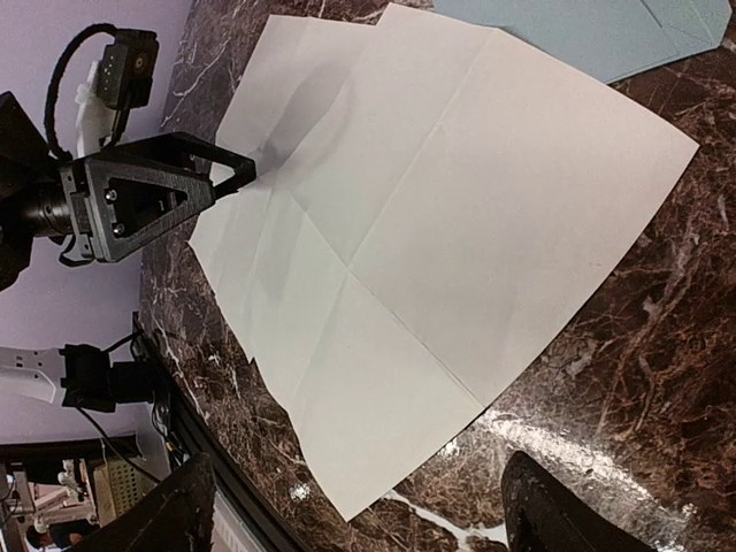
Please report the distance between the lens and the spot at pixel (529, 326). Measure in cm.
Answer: 13.8 cm.
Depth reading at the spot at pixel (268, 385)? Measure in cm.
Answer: 27.7 cm.
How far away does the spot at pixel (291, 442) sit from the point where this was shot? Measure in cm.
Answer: 25.5 cm.
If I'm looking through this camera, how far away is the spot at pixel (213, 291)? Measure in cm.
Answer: 35.9 cm.
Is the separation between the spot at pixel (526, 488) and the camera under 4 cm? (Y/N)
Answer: N.
